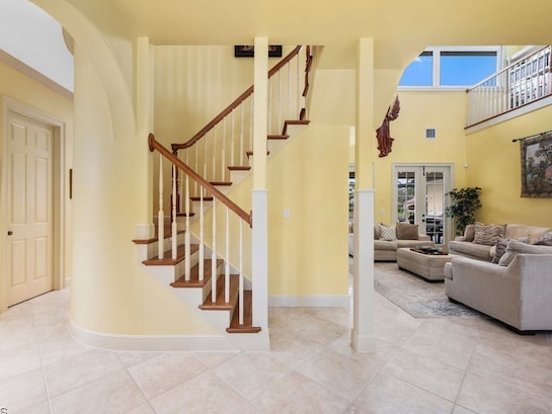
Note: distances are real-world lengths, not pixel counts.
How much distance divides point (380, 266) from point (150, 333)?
461cm

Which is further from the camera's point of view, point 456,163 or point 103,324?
point 456,163

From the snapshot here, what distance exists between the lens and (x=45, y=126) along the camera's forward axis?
3289 millimetres

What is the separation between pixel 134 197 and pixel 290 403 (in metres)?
1.91

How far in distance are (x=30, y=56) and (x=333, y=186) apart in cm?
394

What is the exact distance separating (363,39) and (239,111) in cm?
179

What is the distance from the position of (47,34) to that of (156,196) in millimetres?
2347

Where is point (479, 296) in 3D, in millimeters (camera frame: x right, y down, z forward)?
(2211, 975, 2918)

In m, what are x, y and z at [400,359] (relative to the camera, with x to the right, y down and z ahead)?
(0.98, 1.21, 2.08)

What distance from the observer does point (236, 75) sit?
11.8ft

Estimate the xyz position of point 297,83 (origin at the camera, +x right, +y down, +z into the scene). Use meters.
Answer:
(0.27, -1.64, 3.40)

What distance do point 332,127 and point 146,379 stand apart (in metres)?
3.10

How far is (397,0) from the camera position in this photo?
1.84m

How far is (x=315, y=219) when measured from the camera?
3250 mm

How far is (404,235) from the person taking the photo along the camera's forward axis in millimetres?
6187

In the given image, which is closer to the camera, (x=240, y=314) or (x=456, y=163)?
(x=240, y=314)

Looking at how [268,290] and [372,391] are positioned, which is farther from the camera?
[268,290]

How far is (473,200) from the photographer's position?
22.1ft

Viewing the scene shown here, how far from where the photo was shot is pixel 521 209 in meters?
5.76

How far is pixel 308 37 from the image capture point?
2.18m

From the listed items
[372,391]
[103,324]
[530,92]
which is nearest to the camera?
[372,391]

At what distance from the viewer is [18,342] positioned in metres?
2.10

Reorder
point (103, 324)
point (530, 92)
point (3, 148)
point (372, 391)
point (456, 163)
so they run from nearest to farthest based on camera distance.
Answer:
1. point (372, 391)
2. point (103, 324)
3. point (3, 148)
4. point (530, 92)
5. point (456, 163)
